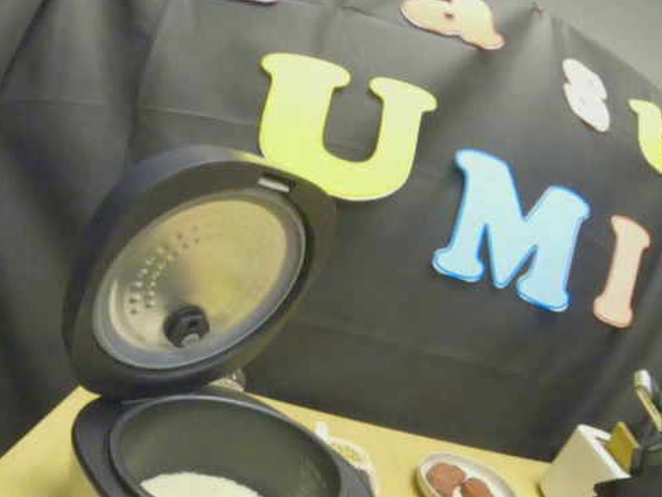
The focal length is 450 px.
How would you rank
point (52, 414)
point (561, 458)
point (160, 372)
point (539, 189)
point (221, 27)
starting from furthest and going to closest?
1. point (539, 189)
2. point (221, 27)
3. point (561, 458)
4. point (52, 414)
5. point (160, 372)

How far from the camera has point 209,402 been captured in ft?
1.366

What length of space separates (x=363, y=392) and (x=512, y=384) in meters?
0.392

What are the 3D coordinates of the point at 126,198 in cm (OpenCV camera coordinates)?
(-13.6, -4.5, 27.7)

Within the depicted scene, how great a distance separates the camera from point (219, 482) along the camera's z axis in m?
0.413

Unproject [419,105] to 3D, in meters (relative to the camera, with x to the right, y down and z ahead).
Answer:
(0.209, -0.358, 0.903)

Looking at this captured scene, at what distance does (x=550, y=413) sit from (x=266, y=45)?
1.194 m

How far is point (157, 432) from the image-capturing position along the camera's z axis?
0.365m

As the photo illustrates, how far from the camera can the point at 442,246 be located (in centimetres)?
92.5

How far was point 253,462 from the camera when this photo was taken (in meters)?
0.424

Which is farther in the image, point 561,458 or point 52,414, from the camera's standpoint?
point 561,458

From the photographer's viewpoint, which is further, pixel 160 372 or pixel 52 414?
pixel 52 414

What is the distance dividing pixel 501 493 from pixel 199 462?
599 millimetres

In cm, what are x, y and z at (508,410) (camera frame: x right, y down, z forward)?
(47.7, 41.5, 98.1)

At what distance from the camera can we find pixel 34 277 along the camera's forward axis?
75.3 cm

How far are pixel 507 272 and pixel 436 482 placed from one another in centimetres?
53.9

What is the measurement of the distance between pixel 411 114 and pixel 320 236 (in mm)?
614

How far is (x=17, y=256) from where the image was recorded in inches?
28.95

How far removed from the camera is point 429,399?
37.12 inches

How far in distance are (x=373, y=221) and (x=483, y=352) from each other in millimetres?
422

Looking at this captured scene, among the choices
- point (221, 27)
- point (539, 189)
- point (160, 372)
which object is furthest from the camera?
point (539, 189)

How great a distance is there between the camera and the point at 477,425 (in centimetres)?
97.1
